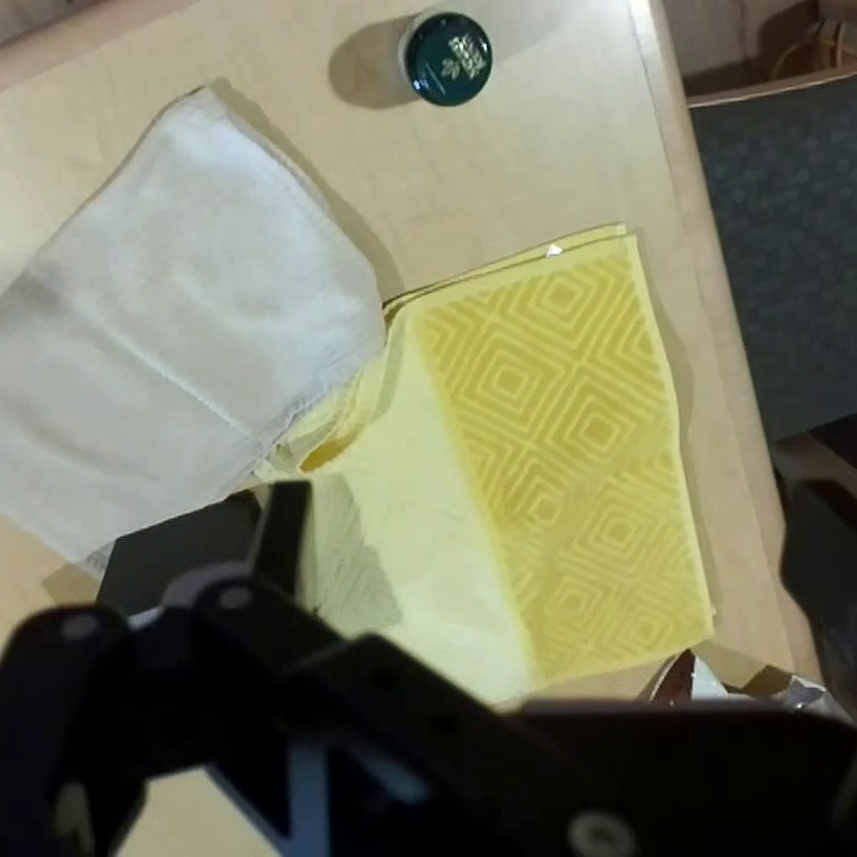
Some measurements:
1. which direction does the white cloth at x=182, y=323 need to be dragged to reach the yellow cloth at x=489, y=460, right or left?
Right
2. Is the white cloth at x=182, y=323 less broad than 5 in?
Nope
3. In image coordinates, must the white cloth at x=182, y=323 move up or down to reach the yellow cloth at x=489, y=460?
Down
